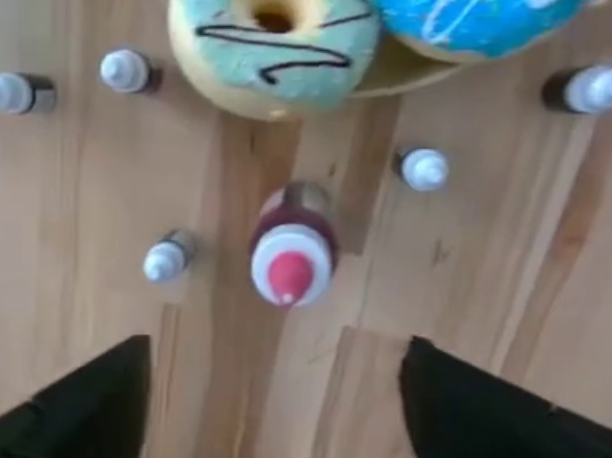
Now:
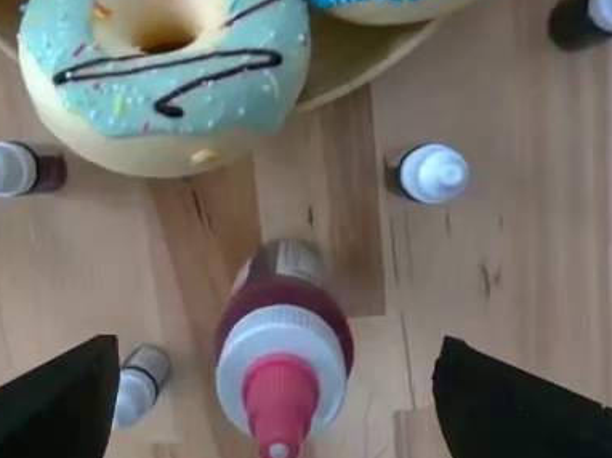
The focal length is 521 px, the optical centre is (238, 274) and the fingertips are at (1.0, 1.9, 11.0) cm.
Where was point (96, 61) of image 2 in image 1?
[228, 26]
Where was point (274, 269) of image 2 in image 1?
[301, 202]
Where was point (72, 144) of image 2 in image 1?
[193, 78]
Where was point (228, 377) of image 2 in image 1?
[259, 262]
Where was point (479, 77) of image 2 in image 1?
[481, 111]
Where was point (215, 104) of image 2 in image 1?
[300, 83]
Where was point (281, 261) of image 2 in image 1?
[305, 197]
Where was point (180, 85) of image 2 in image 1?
[280, 62]
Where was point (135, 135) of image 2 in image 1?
[241, 87]
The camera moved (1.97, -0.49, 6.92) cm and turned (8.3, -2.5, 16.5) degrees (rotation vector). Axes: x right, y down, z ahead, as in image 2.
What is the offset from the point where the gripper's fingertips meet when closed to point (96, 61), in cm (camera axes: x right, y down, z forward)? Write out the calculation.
In image 1: (228, 26)
Lens distortion: small
Without the rotation = (228, 26) rotated by (-8.3, 2.5, -16.5) degrees = (195, 122)
Parallax in x = 195 − 96 = 99 px
Pixels from centre = 195 − 238 = -43 px
Depth = (focal length × move right − pixels from centre × move ahead) ÷ parallax = (521 × 1.97 − (-43) × 6.92) ÷ 99 = (1026.37 − (-297.56)) ÷ 99 = 1323.93 ÷ 99 = 13.4 cm
Right of the camera = (x − centre x) × depth ÷ focal length = (96 − 238) × 13.4 ÷ 521 = -3.7 cm
Down from the camera = (y − centre y) × depth ÷ focal length = (61 − 274) × 13.4 ÷ 521 = -5.5 cm
From the fingertips = (right, down, depth) − fingertips = (-3.7, -5.5, 13.4) − (1.0, 1.9, 11.0) = (-4.7, -7.4, 2.4) cm
Between the fingers? no
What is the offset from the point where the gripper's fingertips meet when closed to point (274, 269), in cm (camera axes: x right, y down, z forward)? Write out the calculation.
In image 1: (301, 202)
Lens distortion: small
Without the rotation = (301, 202) rotated by (-8.3, 2.5, -16.5) degrees = (311, 259)
Parallax in x = 311 − 274 = 37 px
Pixels from centre = 311 − 238 = 73 px
Depth = (focal length × move right − pixels from centre × move ahead) ÷ parallax = (521 × 1.97 − 73 × 6.92) ÷ 37 = (1026.37 − 505.16) ÷ 37 = 521.21 ÷ 37 = 14.1 cm
Right of the camera = (x − centre x) × depth ÷ focal length = (274 − 238) × 14.1 ÷ 521 = 1.0 cm
Down from the camera = (y − centre y) × depth ÷ focal length = (269 − 274) × 14.1 ÷ 521 = -0.1 cm
From the fingertips = (right, down, depth) − fingertips = (1.0, -0.1, 14.1) − (1.0, 1.9, 11.0) = (0.0, -2.0, 3.1) cm
Between the fingers? no
